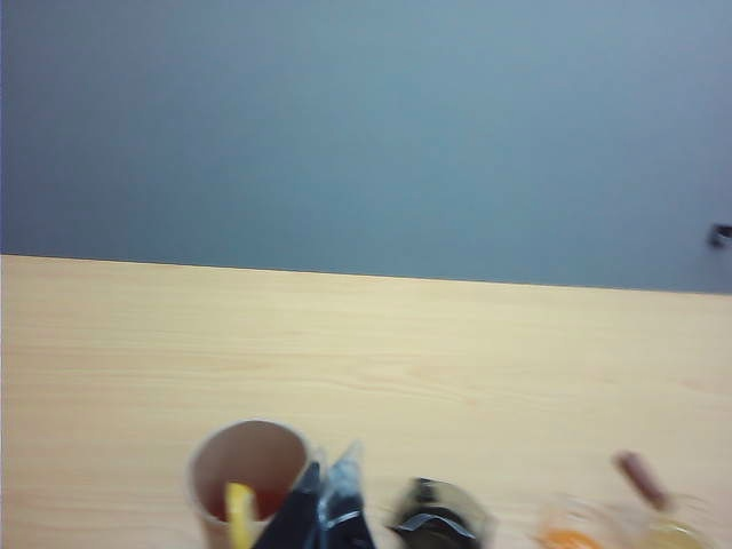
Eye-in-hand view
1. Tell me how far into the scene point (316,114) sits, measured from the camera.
953 mm.
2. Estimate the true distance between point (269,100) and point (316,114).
86 mm.
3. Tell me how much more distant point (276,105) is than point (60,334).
394 mm.
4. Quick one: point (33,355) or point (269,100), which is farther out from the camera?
Point (269,100).
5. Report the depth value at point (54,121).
901 mm.
